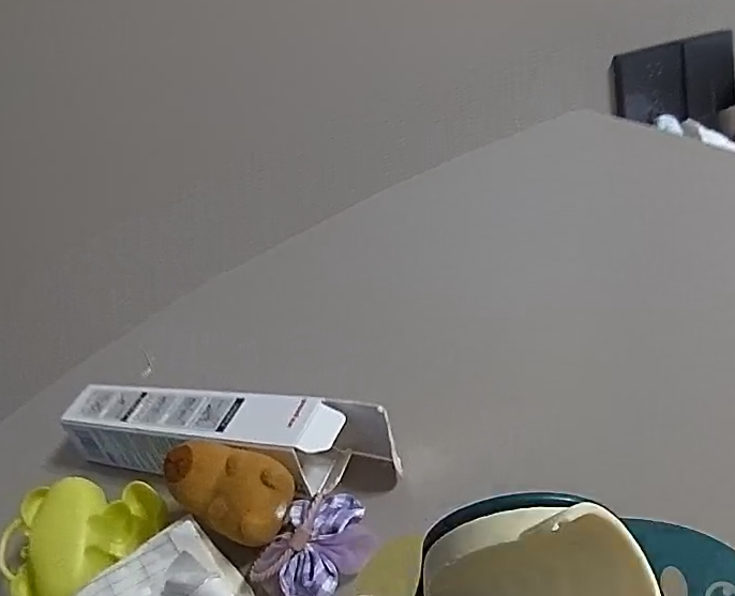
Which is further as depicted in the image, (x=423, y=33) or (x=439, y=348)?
(x=423, y=33)

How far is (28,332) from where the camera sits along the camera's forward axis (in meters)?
0.358

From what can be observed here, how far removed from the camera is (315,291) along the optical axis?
361 mm

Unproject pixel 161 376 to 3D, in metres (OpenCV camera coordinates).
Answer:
(-0.111, 0.037, 0.339)

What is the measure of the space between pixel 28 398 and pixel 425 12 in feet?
1.136

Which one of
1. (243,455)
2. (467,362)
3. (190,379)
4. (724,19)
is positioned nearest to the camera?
(243,455)

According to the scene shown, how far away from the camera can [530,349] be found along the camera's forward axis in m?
0.273

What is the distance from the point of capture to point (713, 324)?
25.4 centimetres

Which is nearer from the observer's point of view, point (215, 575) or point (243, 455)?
point (215, 575)

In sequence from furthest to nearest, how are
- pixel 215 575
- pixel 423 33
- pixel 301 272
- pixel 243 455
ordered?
pixel 423 33, pixel 301 272, pixel 243 455, pixel 215 575

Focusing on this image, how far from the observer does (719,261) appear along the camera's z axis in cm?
29.1

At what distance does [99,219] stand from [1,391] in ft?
0.384

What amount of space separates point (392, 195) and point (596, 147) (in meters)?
0.145

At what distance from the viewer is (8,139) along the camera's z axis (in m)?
0.316

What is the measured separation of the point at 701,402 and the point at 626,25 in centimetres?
40.0

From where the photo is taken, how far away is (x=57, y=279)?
35.9cm

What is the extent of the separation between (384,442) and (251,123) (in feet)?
0.788

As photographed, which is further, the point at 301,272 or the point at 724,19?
the point at 724,19

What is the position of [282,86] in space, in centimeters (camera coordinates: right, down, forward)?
(-5.6, -13.1, 38.9)

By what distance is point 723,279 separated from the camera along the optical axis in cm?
27.9

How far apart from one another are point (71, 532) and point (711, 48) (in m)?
0.632

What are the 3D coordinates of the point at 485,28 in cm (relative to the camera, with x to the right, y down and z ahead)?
(7.4, -19.6, 44.0)

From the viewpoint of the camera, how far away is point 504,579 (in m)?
0.089
